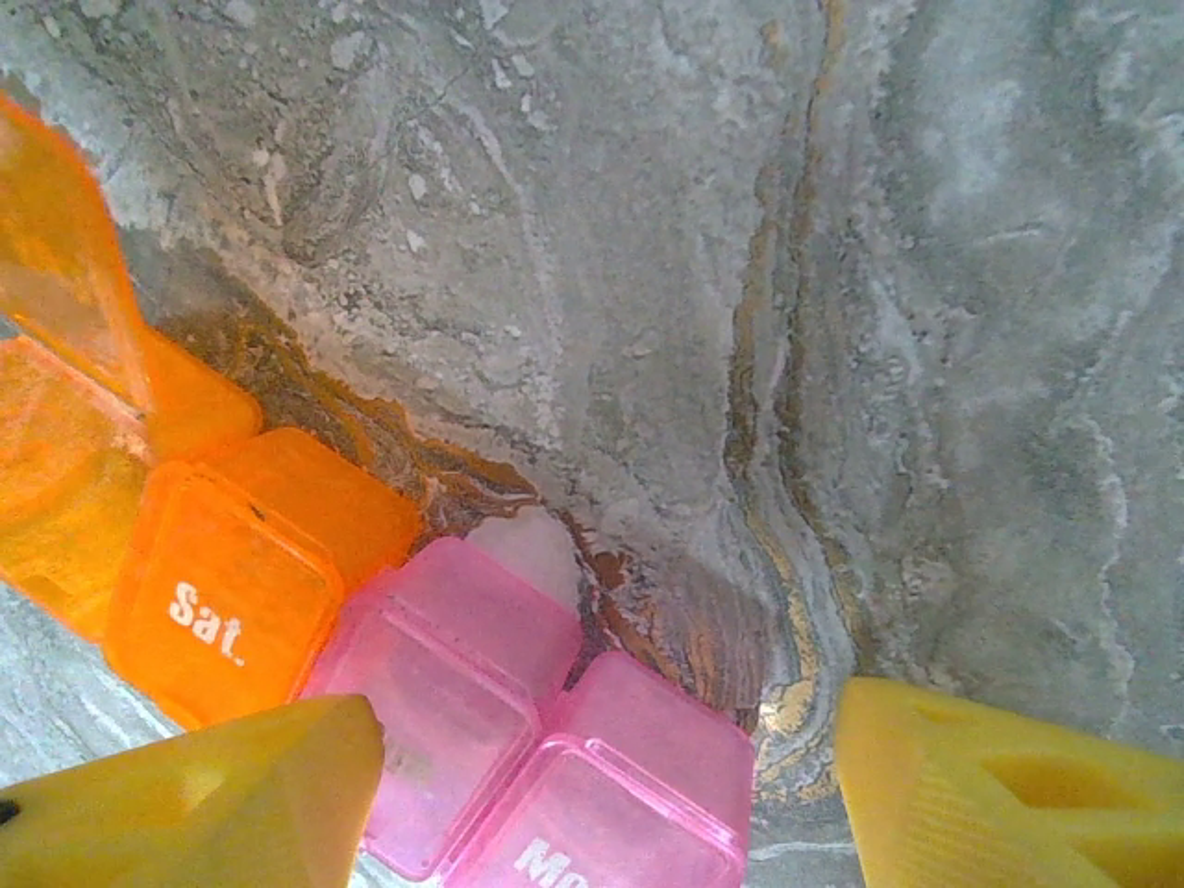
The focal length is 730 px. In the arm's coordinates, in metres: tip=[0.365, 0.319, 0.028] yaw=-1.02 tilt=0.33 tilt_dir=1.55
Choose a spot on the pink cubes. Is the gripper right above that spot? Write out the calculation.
Pink cubes: at (463, 676)
Going straight down, the gripper lands at: (602, 718)
Offset right in the picture: about -0.015 m
Offset up in the picture: about 0.010 m
Picture right, in the arm's axes = (cos(yaw), sin(yaw)) = (cos(-1.02), sin(-1.02)) = (0.523, -0.852)
Picture up, in the arm's axes = (-sin(yaw), cos(yaw)) = (0.852, 0.523)
Move = offset right * picture right + offset up * picture up = -0.015 * (0.523, -0.852) + 0.010 * (0.852, 0.523) = (0.001, 0.018) m
Goal = tip + move = (0.365, 0.319) + (0.001, 0.018) = (0.366, 0.337) m
Distance to move = sqrt(0.001^2 + 0.018^2) = 0.018 m
Lined up (within 0.02 m)? 0.018 < 0.02, so yes
